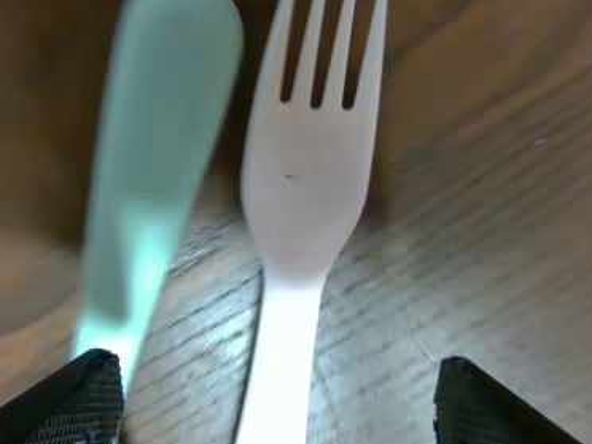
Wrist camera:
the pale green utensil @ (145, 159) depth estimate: 10.6 centimetres
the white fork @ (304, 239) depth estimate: 11.4 centimetres
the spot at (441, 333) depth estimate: 12.3 centimetres
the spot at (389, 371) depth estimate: 12.6 centimetres
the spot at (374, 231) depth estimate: 11.4 centimetres
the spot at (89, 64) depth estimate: 10.0 centimetres
